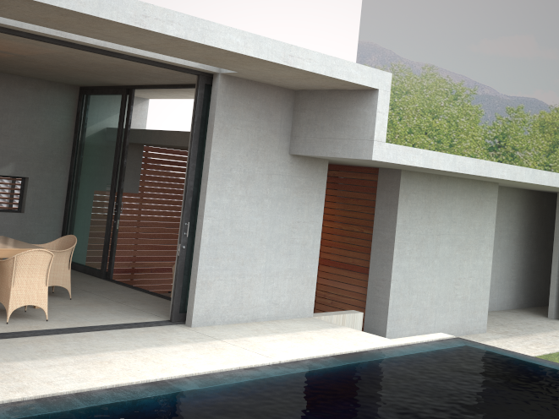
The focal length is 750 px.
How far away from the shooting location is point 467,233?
14.2m

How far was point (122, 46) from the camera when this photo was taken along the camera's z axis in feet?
27.8

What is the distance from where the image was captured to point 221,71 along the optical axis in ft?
31.3

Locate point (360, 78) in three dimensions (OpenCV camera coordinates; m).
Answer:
(1.02, -1.64, 9.24)

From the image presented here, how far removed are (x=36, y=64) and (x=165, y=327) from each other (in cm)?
431

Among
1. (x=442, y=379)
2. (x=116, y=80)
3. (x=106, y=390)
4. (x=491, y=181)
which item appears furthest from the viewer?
(x=491, y=181)

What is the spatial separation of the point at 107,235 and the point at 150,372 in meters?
5.47

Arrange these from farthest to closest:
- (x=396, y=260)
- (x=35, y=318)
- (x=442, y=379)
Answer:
(x=396, y=260)
(x=35, y=318)
(x=442, y=379)

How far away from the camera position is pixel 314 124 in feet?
33.8

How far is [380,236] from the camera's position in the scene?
12840 mm

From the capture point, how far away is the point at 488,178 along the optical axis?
41.5ft

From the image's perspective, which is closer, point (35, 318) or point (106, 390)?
point (106, 390)

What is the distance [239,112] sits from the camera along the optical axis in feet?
32.4

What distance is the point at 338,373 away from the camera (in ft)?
26.9

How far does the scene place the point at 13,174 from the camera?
1281cm

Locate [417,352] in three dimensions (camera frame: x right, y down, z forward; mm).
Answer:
(1737, 1789, 9676)

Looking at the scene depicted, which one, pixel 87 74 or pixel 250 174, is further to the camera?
pixel 87 74

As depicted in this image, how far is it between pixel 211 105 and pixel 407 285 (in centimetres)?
525

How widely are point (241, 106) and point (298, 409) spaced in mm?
4424

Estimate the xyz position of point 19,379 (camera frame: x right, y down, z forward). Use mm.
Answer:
(-2285, 1486, 6802)

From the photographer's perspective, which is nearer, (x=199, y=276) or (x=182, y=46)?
(x=182, y=46)

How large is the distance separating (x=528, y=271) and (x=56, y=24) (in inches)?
599

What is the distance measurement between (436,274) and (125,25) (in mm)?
8484
